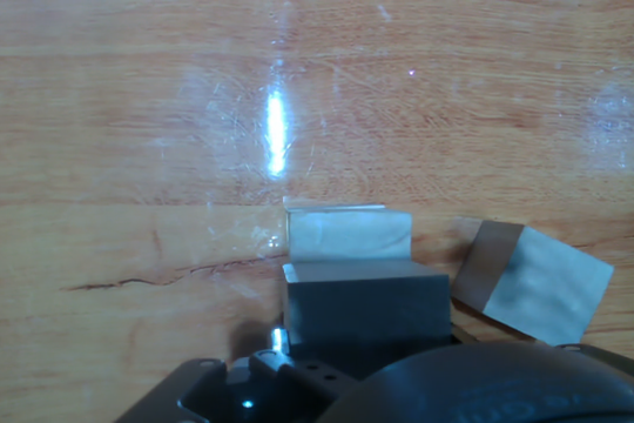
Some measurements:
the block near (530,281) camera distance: 309 millimeters.
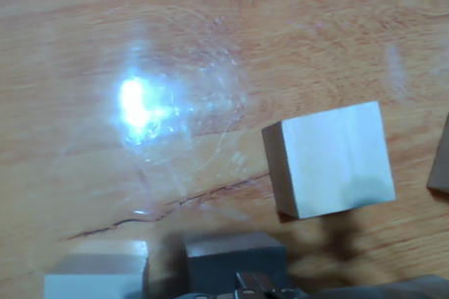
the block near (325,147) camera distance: 267 millimeters.
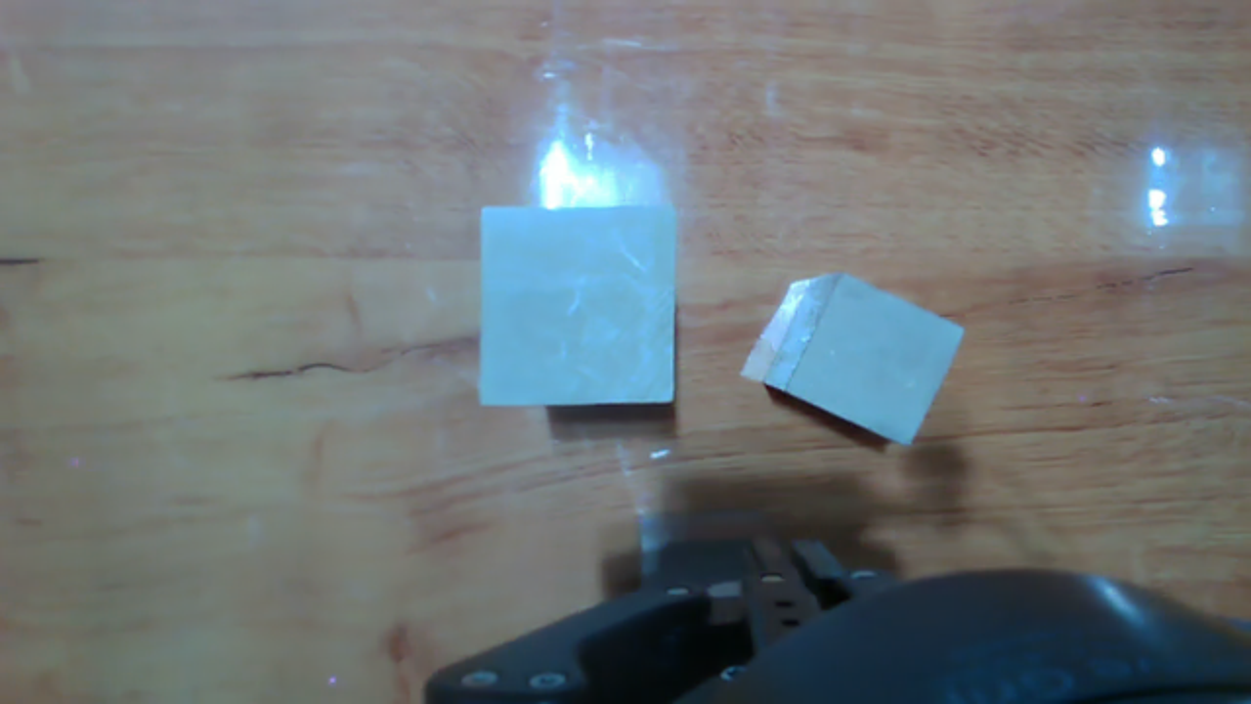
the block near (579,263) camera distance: 259 millimeters.
